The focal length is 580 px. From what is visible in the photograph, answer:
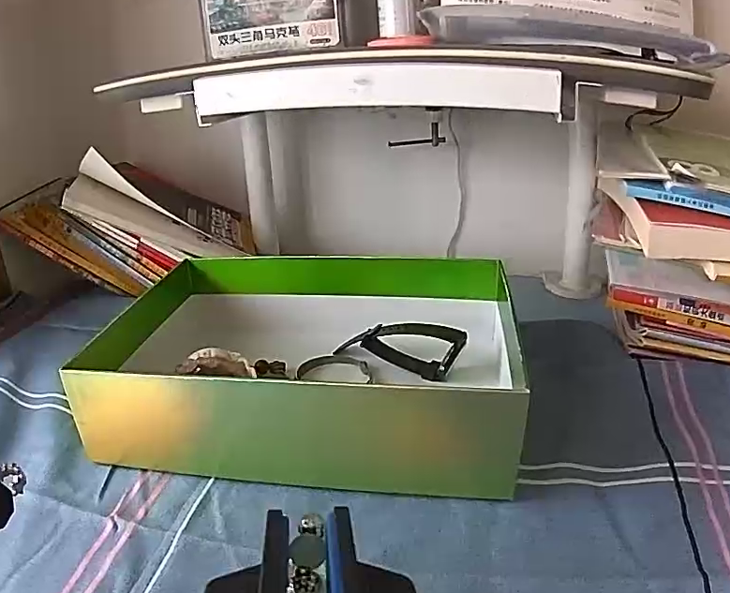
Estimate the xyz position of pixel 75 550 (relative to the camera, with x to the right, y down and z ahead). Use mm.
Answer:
(-161, 138, 269)

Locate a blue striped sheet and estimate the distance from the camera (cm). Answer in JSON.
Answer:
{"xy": [601, 569], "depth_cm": 25.4}

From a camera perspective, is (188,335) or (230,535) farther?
(188,335)

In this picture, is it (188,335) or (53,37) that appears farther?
(53,37)

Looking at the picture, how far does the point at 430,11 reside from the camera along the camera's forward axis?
15.09 inches

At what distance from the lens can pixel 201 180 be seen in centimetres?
70.8

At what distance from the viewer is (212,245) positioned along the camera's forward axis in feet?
1.92

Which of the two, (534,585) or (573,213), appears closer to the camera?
(534,585)

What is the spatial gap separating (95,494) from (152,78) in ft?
0.97

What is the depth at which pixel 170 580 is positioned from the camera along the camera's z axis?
0.837ft

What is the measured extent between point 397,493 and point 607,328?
0.30 metres

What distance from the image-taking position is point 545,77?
1.077ft

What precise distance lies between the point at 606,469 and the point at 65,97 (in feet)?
2.51

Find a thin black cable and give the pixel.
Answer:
[687, 523]

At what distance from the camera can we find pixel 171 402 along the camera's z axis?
0.31 m

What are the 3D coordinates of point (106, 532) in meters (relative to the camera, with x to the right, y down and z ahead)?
(-0.147, 0.132, 0.285)

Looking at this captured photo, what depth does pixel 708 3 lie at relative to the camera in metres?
0.51

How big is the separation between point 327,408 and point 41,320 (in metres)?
0.44

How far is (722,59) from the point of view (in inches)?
13.61
